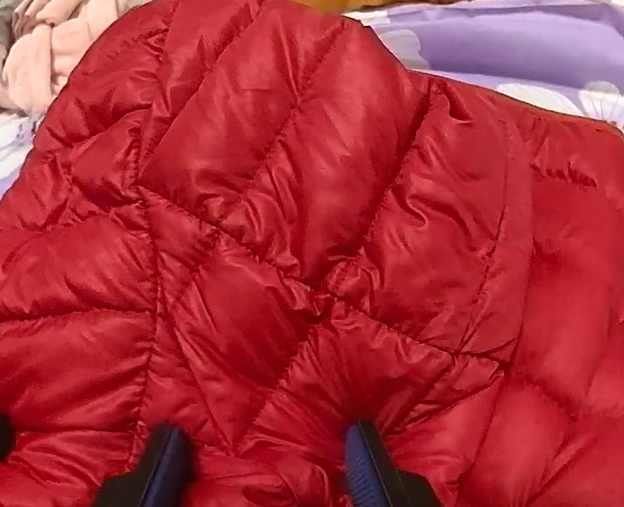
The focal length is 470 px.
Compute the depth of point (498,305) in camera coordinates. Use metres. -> Depth: 0.113 metres.
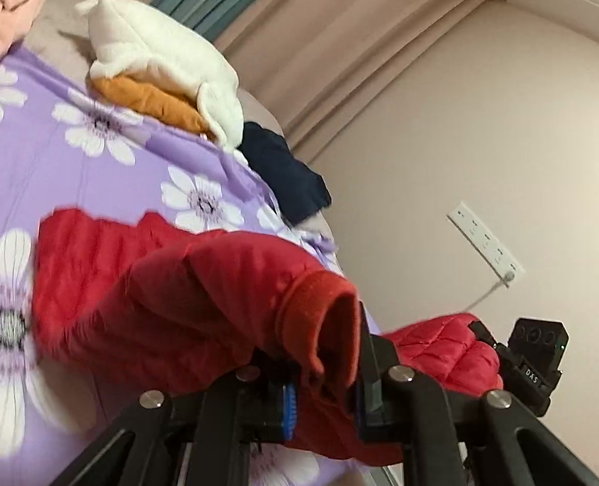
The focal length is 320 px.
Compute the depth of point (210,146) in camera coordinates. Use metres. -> Depth: 0.757 metres.
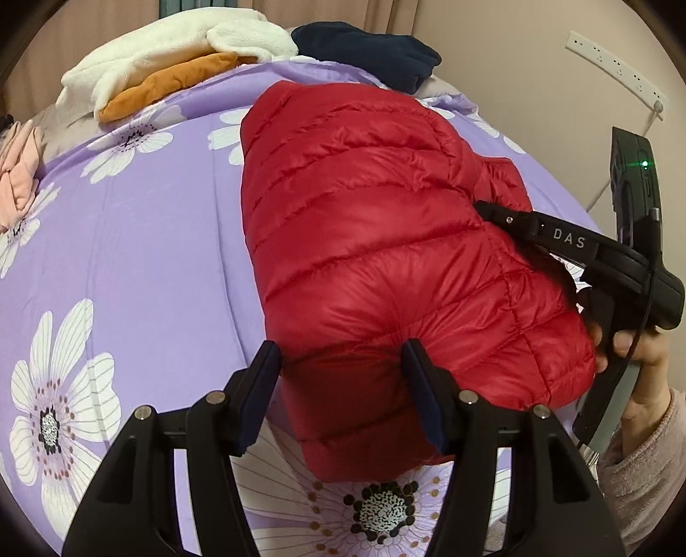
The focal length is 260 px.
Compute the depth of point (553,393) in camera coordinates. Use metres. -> Depth: 0.099 metres.
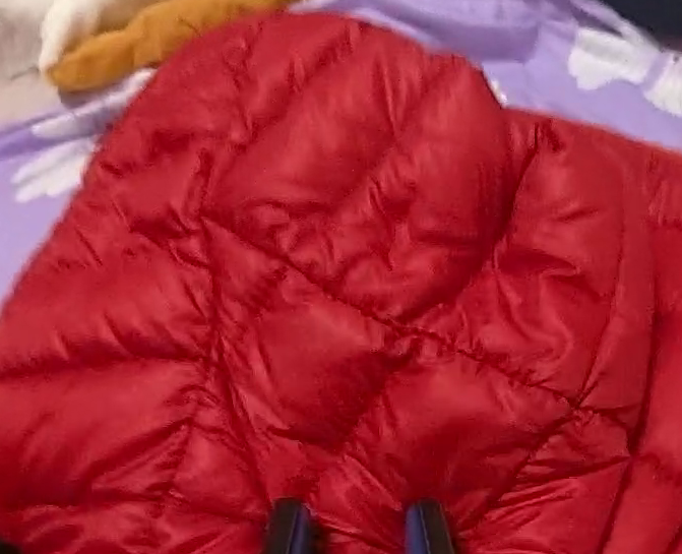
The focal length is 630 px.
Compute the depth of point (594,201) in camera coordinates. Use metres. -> Depth: 0.130 metres.
